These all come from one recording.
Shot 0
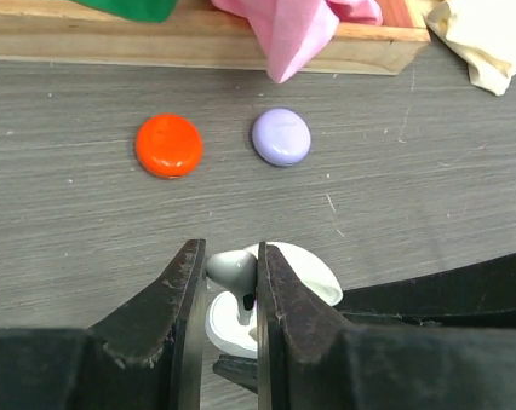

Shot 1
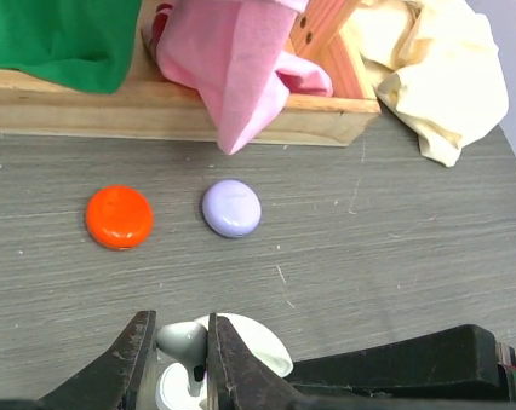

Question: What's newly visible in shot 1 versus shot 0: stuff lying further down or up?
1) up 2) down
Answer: 1

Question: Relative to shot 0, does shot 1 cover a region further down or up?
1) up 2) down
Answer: 1

